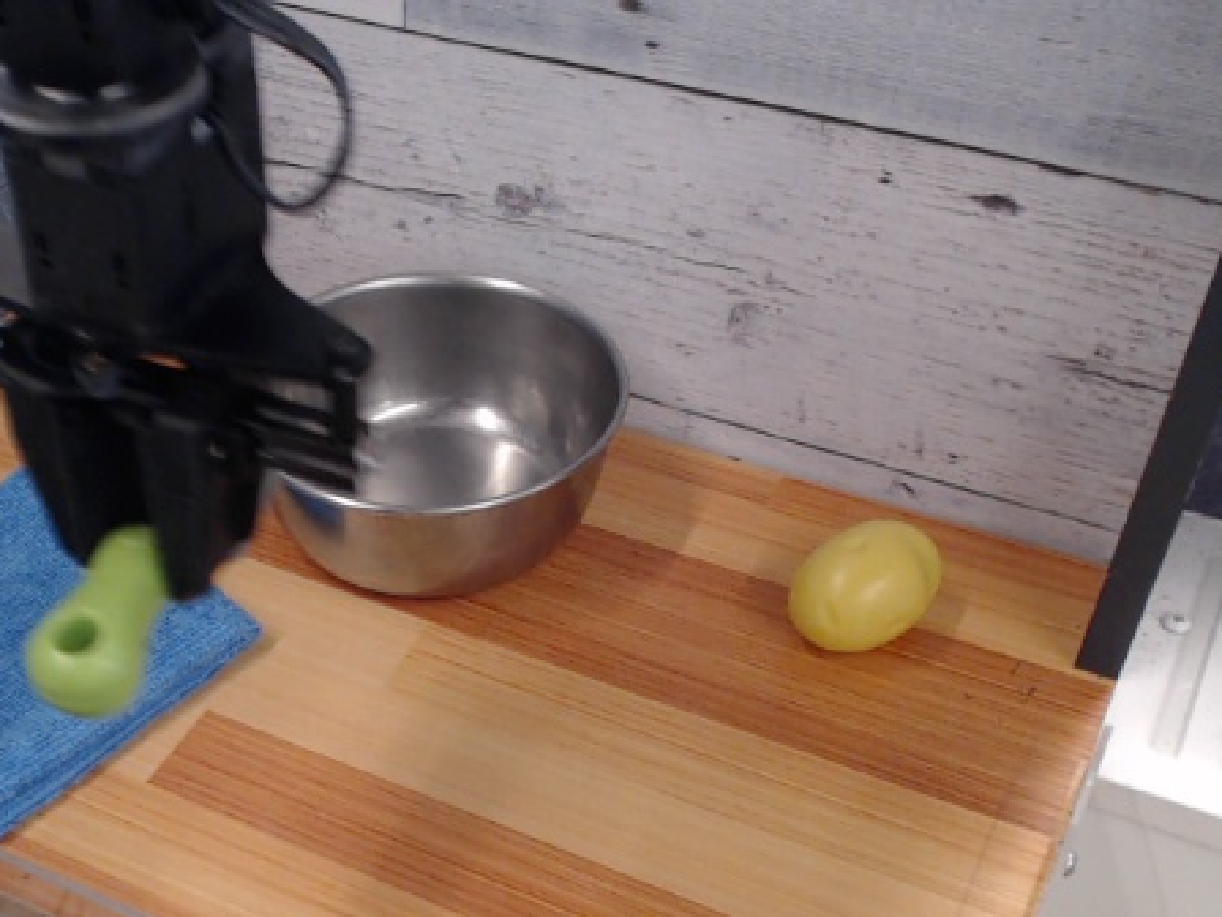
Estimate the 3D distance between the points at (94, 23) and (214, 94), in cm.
3.8
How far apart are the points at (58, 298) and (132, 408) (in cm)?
3.0
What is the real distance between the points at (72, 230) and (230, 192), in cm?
3.5
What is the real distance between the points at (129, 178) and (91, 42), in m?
0.024
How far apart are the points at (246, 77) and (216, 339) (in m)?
0.051
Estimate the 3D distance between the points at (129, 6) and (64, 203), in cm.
4.0
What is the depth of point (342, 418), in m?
0.316
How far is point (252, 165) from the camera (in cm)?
32.3
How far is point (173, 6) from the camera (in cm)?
27.3
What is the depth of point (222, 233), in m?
0.320
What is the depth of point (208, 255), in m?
0.318
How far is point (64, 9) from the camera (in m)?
0.268
